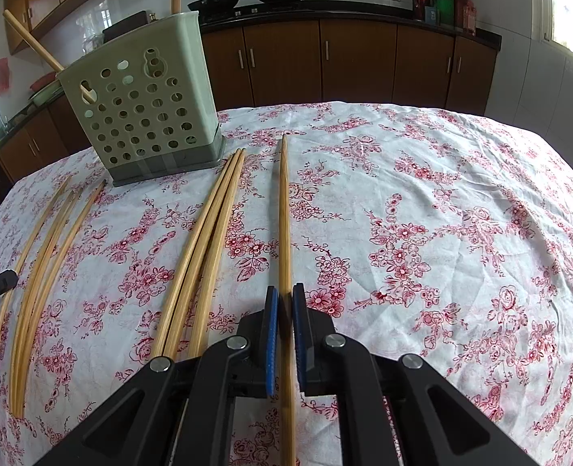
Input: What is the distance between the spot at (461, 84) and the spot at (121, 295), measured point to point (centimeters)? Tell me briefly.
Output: My estimate is 175.6cm.
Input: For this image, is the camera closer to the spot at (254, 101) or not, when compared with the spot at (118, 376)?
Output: no
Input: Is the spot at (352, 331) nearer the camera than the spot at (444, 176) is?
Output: yes
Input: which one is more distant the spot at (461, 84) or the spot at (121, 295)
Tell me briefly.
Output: I'd go with the spot at (461, 84).
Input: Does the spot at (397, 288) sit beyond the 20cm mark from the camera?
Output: no
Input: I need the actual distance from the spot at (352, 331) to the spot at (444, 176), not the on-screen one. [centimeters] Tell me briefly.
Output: 16.9cm or so.
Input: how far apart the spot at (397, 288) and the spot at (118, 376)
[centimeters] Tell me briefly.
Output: 17.0cm or so.
